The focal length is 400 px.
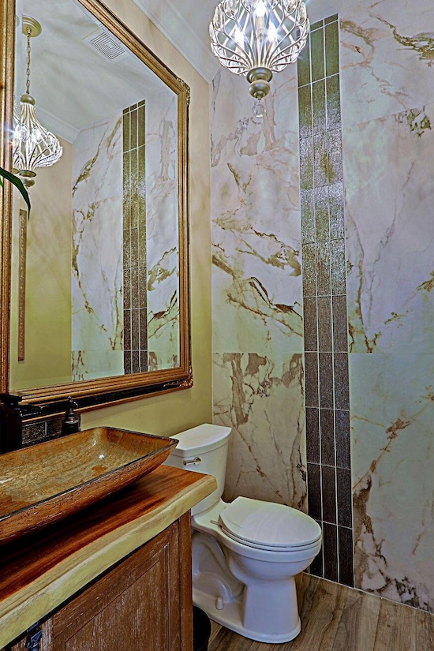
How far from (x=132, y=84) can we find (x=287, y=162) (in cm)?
88

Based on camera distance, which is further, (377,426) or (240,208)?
(240,208)

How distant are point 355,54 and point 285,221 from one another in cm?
88

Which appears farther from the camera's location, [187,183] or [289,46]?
[187,183]

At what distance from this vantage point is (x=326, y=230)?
207cm

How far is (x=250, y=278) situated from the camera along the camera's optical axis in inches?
90.8

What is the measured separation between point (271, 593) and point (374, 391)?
99cm

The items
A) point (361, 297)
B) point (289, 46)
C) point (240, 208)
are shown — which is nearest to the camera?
point (289, 46)

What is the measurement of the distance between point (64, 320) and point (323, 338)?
1255 millimetres

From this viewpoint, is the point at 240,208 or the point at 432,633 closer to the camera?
the point at 432,633

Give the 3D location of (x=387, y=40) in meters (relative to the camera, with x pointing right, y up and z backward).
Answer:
(0.83, 1.39, -1.94)

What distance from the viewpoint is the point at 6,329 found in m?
1.30

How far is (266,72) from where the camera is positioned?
162 centimetres

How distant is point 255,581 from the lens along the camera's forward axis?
5.69 feet

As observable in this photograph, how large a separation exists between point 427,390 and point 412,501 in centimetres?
51

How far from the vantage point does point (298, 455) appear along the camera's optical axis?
2.15 metres

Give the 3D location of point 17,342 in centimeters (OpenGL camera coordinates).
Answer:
(-66, -6, -134)

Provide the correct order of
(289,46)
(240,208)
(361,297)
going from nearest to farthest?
1. (289,46)
2. (361,297)
3. (240,208)

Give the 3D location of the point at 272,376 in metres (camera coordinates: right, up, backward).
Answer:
(0.31, -0.28, -2.24)

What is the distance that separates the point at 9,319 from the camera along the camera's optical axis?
51.6 inches

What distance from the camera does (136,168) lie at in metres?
1.90

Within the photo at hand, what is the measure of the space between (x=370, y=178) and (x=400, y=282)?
0.53 m

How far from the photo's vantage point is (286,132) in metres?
2.20
